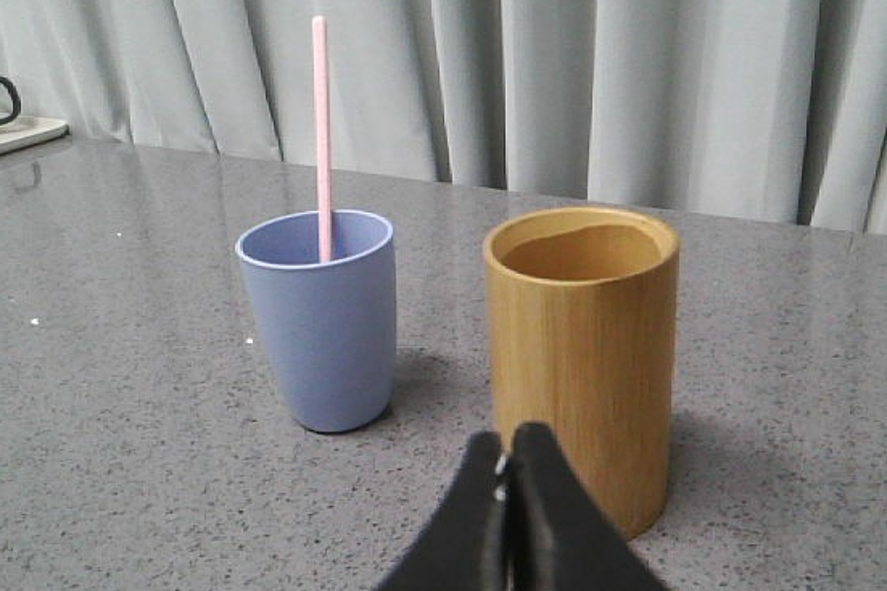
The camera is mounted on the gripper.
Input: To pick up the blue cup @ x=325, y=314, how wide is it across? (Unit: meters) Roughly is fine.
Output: Roughly 0.07 meters.
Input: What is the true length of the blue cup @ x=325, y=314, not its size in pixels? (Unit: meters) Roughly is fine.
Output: close to 0.12 meters
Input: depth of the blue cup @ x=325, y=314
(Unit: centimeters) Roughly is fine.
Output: It's about 38 centimeters away.
